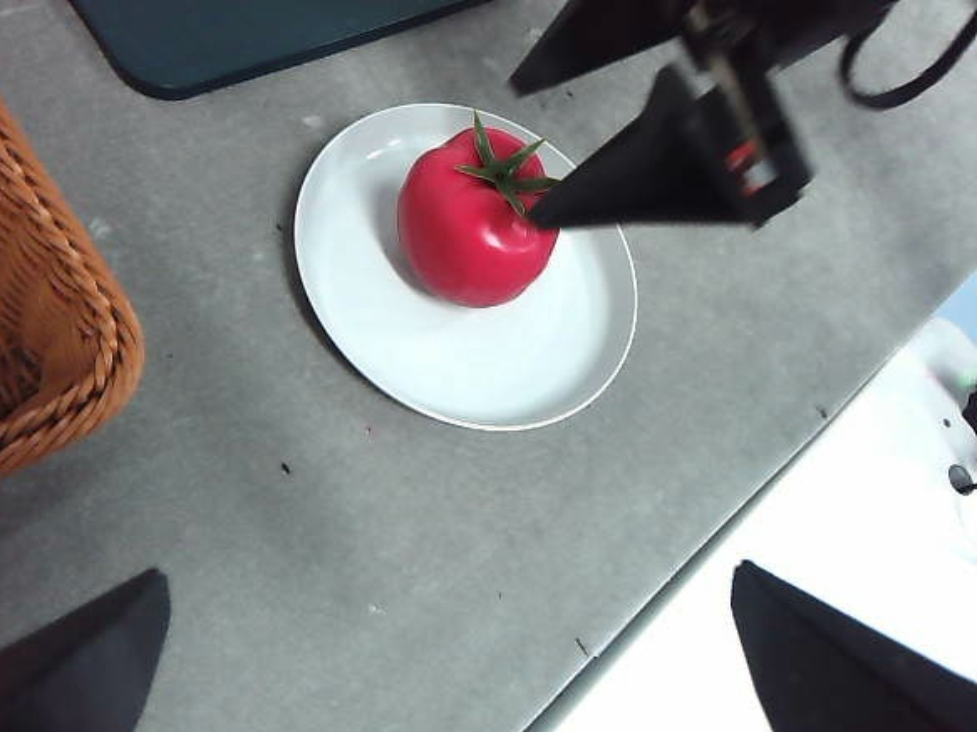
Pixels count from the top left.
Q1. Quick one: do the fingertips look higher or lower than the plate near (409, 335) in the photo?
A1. Lower

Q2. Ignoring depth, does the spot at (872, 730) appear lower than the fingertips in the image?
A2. Yes

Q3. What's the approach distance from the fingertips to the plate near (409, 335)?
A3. 26.1 centimeters

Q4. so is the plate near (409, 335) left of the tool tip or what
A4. Yes

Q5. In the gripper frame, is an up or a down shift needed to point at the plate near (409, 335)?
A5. Down

